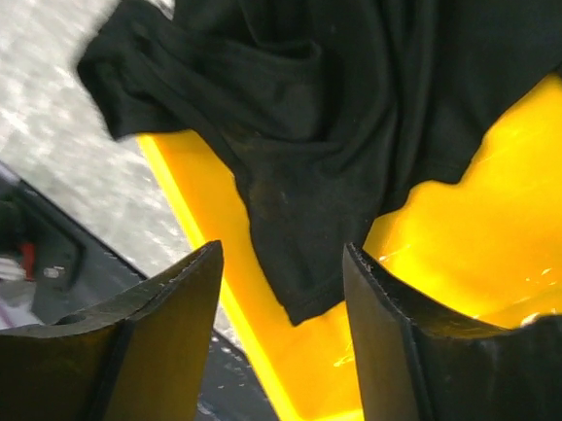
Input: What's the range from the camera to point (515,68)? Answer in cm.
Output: Estimated at 18.6 cm.
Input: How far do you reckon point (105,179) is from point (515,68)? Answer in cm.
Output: Best guess: 32.9 cm.
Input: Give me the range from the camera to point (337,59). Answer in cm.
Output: Somewhere near 21.1 cm.
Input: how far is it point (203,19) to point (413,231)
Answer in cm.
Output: Around 17.7 cm.
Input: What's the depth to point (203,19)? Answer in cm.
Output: Around 21.3 cm.
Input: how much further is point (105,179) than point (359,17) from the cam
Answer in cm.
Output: 16.7 cm more distance.
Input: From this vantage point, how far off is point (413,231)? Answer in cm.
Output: 23.9 cm from the camera.
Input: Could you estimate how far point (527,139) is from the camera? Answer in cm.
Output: Its depth is about 20.5 cm.
